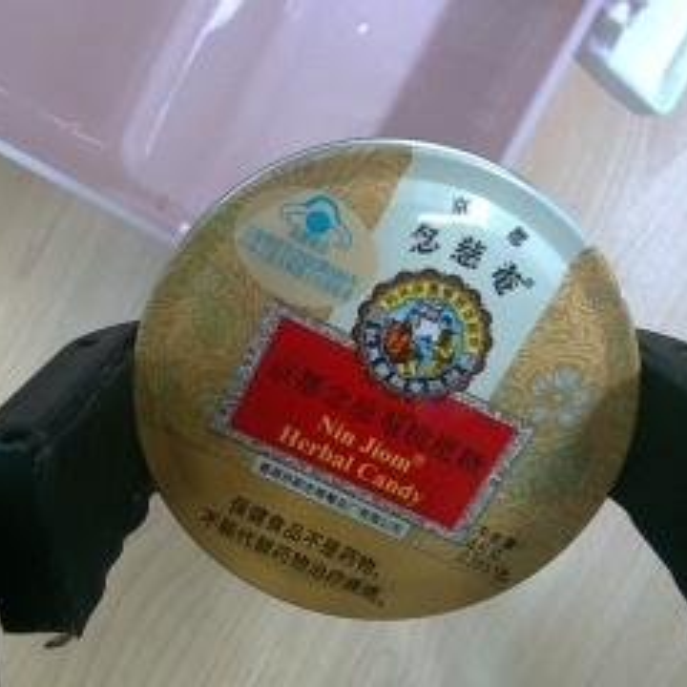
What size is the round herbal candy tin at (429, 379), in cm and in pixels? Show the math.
Physical size ~ 6.9 cm
Opposite edges: (135, 379), (636, 379)
Apparent size = 636 - 135 = 501 px
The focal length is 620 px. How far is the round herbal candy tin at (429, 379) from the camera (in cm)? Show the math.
Distance from the camera = focal length * physical size / apparent size = 620 * 6.9 / 501 = 8.5 cm
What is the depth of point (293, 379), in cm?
8.4
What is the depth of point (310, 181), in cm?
7.7
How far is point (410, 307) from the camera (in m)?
0.081
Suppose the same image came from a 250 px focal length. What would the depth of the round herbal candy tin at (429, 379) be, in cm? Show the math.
Distance from the camera = focal length * physical size / apparent size = 250 * 6.9 / 501 = 3.4 cm
